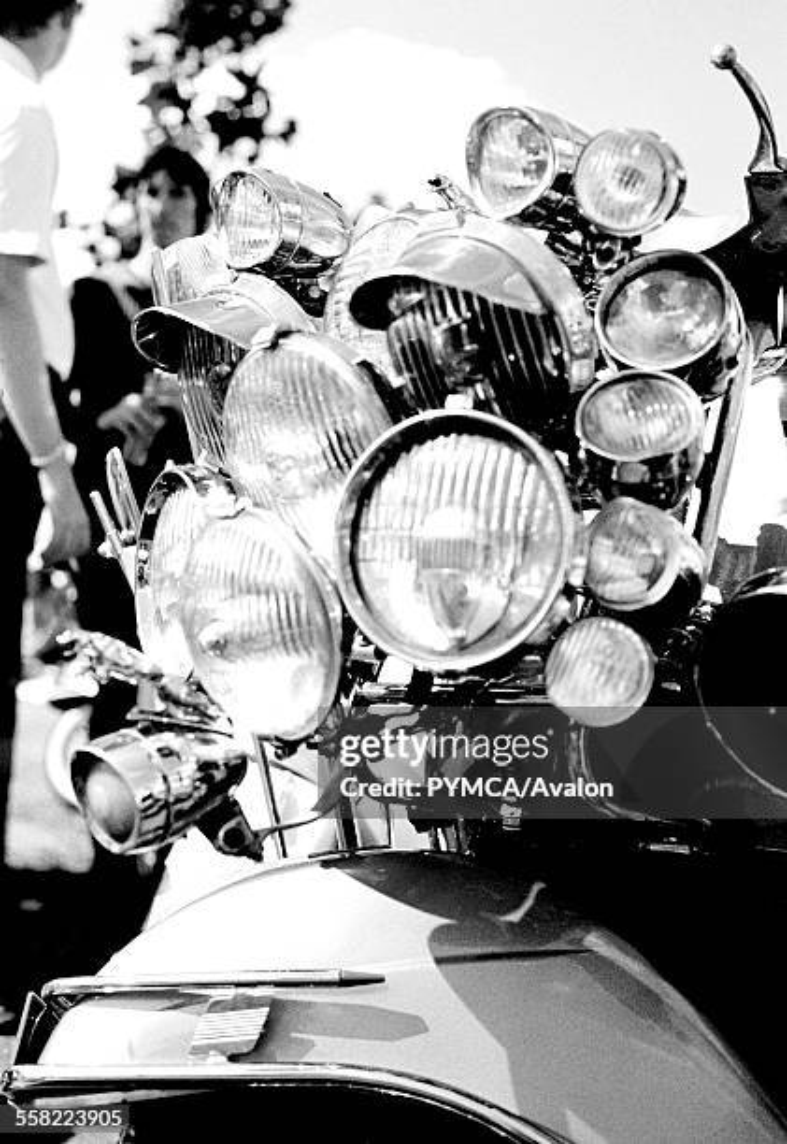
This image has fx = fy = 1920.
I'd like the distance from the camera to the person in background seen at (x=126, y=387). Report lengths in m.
3.27 m
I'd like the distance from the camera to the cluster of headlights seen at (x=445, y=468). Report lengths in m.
1.20 m
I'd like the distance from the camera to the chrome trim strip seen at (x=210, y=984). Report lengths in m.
1.25 m
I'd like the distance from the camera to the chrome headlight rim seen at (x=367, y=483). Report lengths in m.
1.22 m
